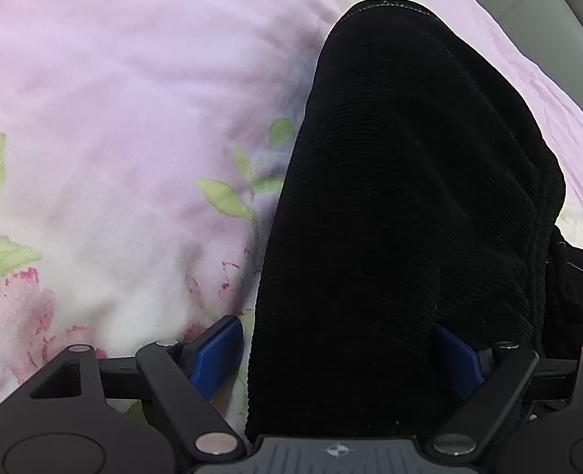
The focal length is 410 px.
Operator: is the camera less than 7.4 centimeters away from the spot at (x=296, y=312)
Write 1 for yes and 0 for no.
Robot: 0
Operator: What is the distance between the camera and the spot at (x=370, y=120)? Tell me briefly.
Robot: Roughly 15.7 centimeters from the viewpoint.
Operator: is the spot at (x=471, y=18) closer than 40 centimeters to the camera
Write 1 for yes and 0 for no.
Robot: 0
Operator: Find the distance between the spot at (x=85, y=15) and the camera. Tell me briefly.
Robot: Approximately 15.4 centimeters.
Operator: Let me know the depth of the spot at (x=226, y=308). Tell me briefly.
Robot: Roughly 16.1 centimeters from the viewpoint.
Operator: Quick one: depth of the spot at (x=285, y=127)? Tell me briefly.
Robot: Maybe 21.5 centimeters.
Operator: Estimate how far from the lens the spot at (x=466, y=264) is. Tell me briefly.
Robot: Roughly 16.8 centimeters.
